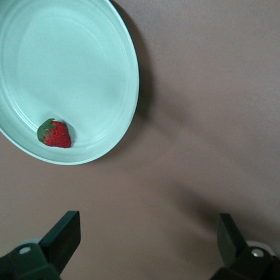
Robot, how far forward along the gripper's axis is the plate at 5,27 from your fingertips?
About 10.3 cm.
From the wrist cam's point of view, where is the plate at 5,27 relative to the gripper's aim, horizontally and vertically?
Left: 16.2 cm, then up: 17.4 cm.
